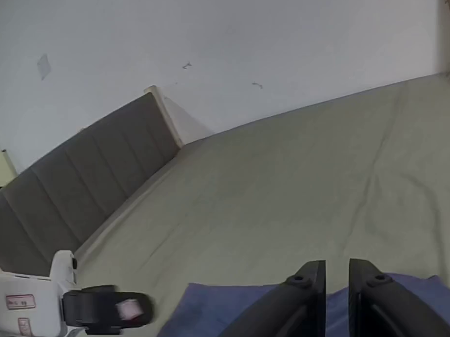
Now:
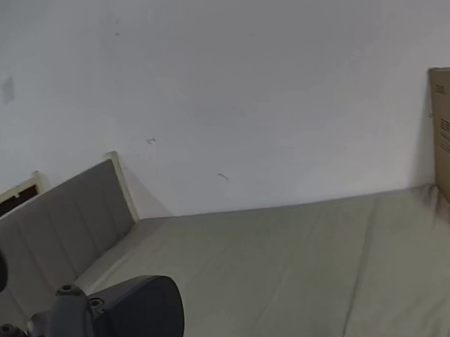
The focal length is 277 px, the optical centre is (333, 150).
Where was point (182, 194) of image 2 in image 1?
[221, 111]
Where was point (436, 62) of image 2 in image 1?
out of view
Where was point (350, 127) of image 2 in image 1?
[369, 19]
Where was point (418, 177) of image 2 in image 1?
[443, 62]
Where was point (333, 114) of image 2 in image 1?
[351, 9]
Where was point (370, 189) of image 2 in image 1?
[398, 77]
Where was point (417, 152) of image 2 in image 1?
[438, 37]
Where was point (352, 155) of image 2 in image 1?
[375, 45]
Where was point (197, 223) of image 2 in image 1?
[237, 133]
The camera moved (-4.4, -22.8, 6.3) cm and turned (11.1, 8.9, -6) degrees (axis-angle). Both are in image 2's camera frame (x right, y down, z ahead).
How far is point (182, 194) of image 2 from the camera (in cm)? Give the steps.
Match in image 1: (221, 111)
Lens distortion: too large to triangulate
Estimated depth ≈ 118.1 cm
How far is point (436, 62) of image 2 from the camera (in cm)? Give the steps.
Match in image 1: out of view, so can't triangulate
Estimated depth ≈ 102.0 cm
